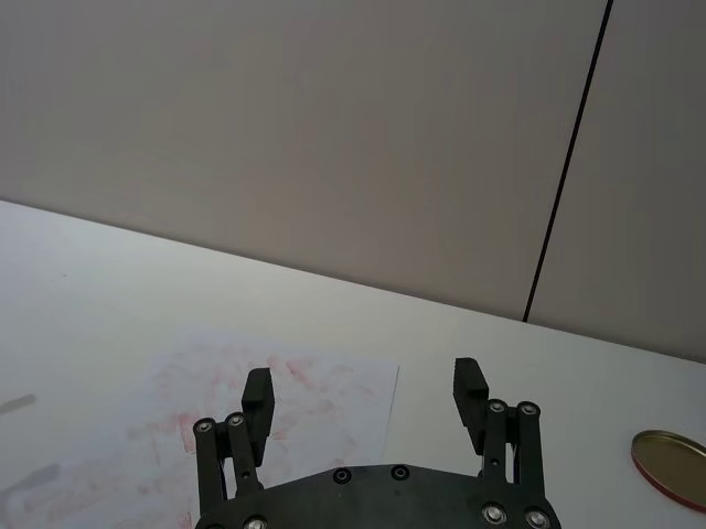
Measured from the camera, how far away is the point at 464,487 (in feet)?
0.342

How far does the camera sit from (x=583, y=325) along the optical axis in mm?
454

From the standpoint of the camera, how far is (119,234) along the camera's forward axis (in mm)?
600

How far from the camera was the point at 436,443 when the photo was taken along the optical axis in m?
0.318

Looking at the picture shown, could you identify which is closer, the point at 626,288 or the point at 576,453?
the point at 576,453

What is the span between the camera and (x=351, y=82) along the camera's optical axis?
43.2 cm

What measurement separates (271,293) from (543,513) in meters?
0.410

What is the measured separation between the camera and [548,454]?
0.316 metres

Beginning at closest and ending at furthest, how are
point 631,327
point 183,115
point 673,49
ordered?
point 673,49 → point 631,327 → point 183,115

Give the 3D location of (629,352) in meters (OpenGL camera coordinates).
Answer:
(0.278, -0.087, -0.430)

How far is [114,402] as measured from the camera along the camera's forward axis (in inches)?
12.83

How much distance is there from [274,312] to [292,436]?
0.164 metres

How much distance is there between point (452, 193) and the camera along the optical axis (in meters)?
0.444

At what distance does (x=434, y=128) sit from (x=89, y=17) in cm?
42.0

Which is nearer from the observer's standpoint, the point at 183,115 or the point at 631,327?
the point at 631,327

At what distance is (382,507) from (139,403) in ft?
0.939

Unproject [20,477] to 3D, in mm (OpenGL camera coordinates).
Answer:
(-202, -130, -264)

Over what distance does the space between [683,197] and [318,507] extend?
0.420m

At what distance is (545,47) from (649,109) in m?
0.100

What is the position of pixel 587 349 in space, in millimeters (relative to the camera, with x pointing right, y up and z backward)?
(234, -84, -428)

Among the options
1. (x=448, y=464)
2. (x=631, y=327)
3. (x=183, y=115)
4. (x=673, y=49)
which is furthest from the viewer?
(x=183, y=115)

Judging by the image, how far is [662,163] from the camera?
14.59 inches

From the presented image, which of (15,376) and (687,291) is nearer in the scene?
(15,376)
